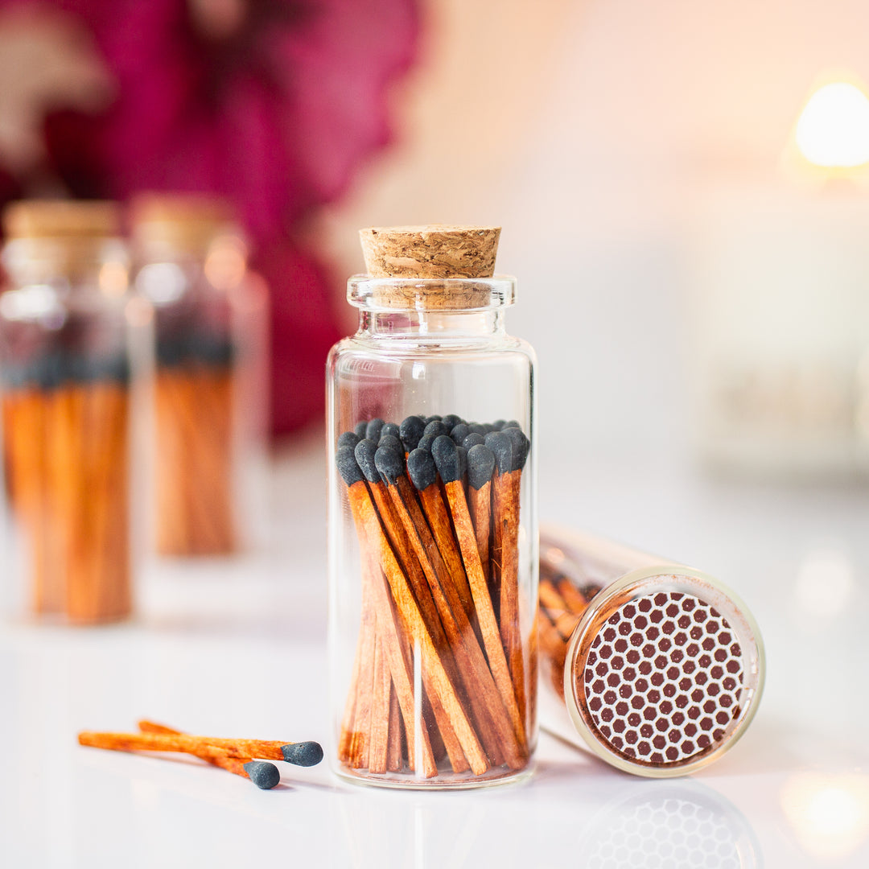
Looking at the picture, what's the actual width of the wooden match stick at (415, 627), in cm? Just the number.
0.3

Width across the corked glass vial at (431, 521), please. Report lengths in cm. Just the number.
3.0

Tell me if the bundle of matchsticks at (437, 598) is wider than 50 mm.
Nope

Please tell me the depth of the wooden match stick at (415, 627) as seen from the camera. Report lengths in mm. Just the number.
259

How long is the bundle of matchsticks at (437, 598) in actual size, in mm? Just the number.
52

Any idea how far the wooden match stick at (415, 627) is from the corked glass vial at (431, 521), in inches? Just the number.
0.6

